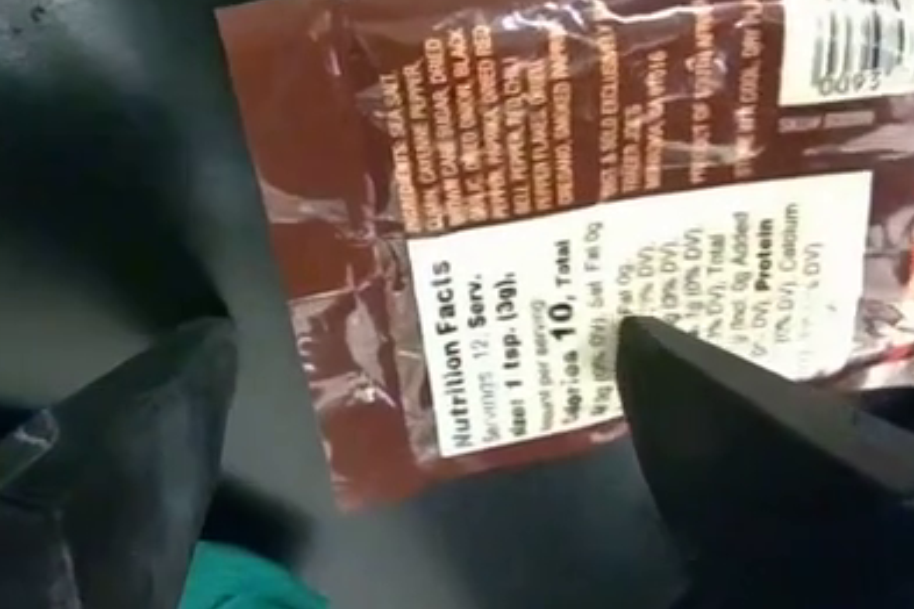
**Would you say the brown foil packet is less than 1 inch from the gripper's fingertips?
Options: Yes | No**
No

